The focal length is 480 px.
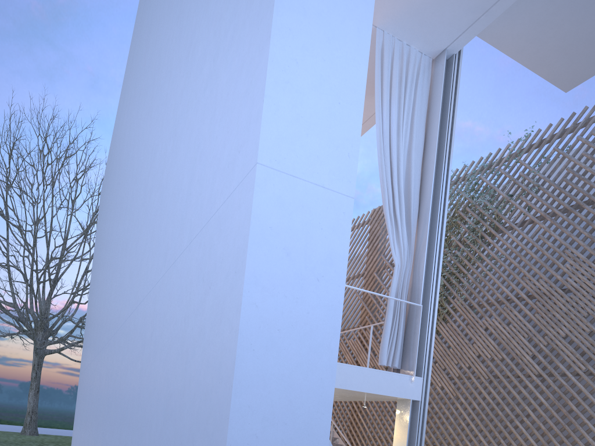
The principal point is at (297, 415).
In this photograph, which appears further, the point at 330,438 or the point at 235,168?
the point at 330,438

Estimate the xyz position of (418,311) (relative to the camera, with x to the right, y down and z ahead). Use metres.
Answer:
(0.85, -0.73, 3.35)

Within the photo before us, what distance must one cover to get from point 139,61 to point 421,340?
272 cm

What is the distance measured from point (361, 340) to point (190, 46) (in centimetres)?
541

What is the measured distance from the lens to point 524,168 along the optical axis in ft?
15.9

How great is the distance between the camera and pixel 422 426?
134 inches

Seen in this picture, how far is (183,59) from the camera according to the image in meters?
1.57

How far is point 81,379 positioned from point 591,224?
631cm

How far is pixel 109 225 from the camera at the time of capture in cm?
444

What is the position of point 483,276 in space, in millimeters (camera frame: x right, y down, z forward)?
(2000, -1487, 5134)

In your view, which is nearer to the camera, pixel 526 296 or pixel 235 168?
pixel 235 168

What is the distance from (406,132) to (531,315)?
2.14 m

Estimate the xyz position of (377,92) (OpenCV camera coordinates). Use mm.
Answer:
(547, -2211, 3276)

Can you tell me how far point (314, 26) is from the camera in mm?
824

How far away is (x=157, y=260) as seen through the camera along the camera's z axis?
1633mm

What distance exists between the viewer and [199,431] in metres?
0.93

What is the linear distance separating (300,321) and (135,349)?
4.14 ft

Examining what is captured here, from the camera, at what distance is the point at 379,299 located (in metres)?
6.41

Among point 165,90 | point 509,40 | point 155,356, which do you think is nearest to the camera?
point 155,356

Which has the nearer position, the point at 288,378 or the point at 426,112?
the point at 288,378

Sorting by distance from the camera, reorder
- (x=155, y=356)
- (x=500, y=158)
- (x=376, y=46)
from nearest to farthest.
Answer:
(x=155, y=356), (x=376, y=46), (x=500, y=158)

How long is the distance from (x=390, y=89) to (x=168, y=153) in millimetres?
2443

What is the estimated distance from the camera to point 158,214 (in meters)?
1.72
